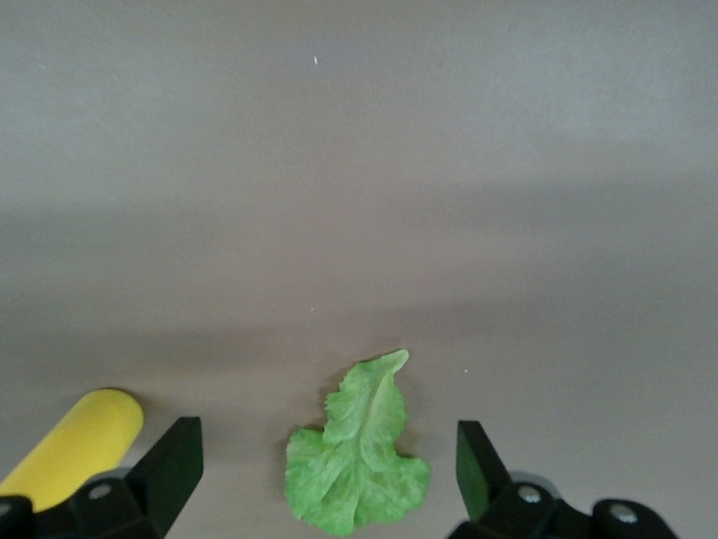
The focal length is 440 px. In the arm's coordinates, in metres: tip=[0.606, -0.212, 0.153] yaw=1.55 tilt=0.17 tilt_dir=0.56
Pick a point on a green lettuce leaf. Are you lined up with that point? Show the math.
Green lettuce leaf: pixel (359, 449)
Going straight down, the gripper lands at: (324, 300)
Offset right in the picture ≈ 0.023 m
Offset up in the picture ≈ -0.121 m
Picture right, in the arm's axes = (cos(yaw), sin(yaw)) = (cos(1.55), sin(1.55)) = (0.021, 1.000)
Picture up, in the arm's axes = (-sin(yaw), cos(yaw)) = (-1.000, 0.021)
Move = offset right · picture right + offset up · picture up = 0.023 · (0.021, 1.000) + (-0.121) · (-1.000, 0.021) = (0.121, 0.020) m
New position = tip + move = (0.606, -0.212) + (0.121, 0.020) = (0.727, -0.192) m
Distance to move = √(0.121² + 0.020²) = 0.123 m
Lined up (within 0.02 m)? 0.123 ≥ 0.02, so no
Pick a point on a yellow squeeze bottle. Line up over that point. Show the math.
Yellow squeeze bottle: pixel (73, 444)
Going straight down, the gripper lands at: (324, 300)
Offset right in the picture ≈ -0.158 m
Offset up in the picture ≈ -0.067 m
Picture right, in the arm's axes = (cos(yaw), sin(yaw)) = (cos(1.55), sin(1.55)) = (0.021, 1.000)
Picture up, in the arm's axes = (-sin(yaw), cos(yaw)) = (-1.000, 0.021)
Move = offset right · picture right + offset up · picture up = -0.158 · (0.021, 1.000) + (-0.067) · (-1.000, 0.021) = (0.064, -0.159) m
New position = tip + move = (0.606, -0.212) + (0.064, -0.159) = (0.670, -0.371) m
Distance to move = √(0.064² + (-0.159)²) = 0.171 m
Lined up before moving (within 0.02 m)? 0.171 ≥ 0.02, so no
